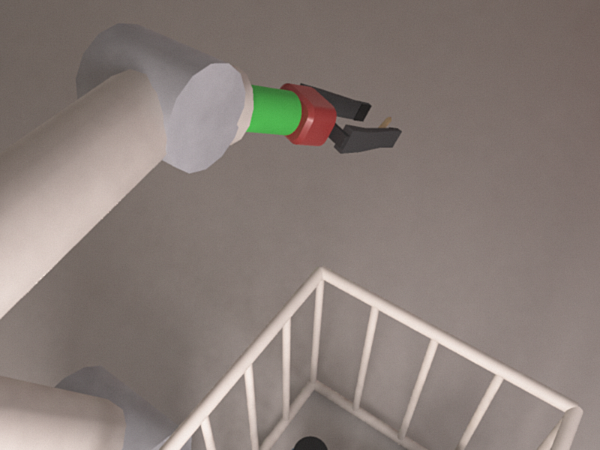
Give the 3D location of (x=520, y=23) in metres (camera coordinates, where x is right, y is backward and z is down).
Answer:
(0.469, -1.237, -0.427)

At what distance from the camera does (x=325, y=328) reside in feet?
2.324

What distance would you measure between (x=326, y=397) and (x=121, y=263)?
32.6 centimetres

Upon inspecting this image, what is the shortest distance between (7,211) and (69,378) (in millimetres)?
223

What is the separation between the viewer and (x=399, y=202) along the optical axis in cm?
86.0

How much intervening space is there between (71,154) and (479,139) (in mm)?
749

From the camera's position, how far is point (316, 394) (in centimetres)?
64.9

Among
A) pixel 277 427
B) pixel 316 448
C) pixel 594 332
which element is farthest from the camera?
pixel 594 332

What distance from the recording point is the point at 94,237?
80.1 centimetres

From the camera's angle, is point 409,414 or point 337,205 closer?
point 409,414

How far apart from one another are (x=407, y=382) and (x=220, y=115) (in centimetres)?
37.3

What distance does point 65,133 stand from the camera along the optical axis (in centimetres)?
37.5

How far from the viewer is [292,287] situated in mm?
749

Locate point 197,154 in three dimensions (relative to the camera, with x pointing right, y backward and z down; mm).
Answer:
(-86, -487, -59)

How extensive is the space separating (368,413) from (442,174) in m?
0.424

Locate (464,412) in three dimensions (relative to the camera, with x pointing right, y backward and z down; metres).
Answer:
(0.180, -0.638, 0.206)

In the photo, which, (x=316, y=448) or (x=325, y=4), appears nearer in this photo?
(x=316, y=448)

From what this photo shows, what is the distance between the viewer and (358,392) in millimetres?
593

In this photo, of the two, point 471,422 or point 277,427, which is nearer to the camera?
point 471,422

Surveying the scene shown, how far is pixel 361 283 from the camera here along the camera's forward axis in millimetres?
755

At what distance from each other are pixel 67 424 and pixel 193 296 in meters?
0.348

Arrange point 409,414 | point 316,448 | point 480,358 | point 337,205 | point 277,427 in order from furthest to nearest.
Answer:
point 337,205
point 277,427
point 409,414
point 316,448
point 480,358

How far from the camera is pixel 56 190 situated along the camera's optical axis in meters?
0.349
